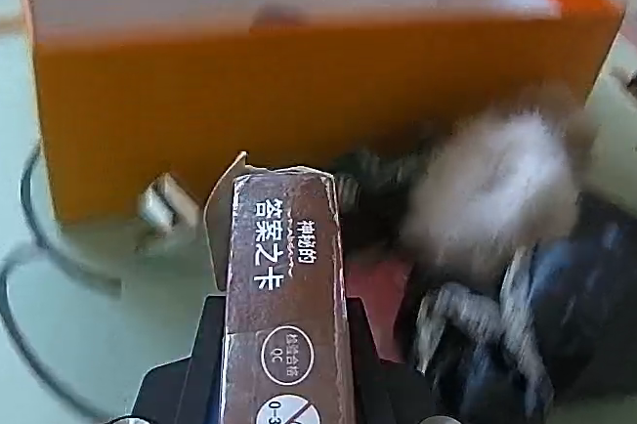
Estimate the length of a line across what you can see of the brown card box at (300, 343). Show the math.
True size ≈ 1.8 cm
Edge pixels: (223, 346), (349, 342)
Apparent size = √((349 - 223)² + (346 - 342)²) = 126 px
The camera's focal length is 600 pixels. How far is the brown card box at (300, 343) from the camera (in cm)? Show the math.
Depth = focal length · true size / apparent size = 600 · 1.8 / 126 = 8.6 cm
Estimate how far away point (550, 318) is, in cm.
13.5
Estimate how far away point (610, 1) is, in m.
0.235
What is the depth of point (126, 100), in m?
0.164
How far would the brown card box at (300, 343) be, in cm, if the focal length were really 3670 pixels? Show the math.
Depth = focal length · true size / apparent size = 3670 · 1.8 / 126 = 52.4 cm
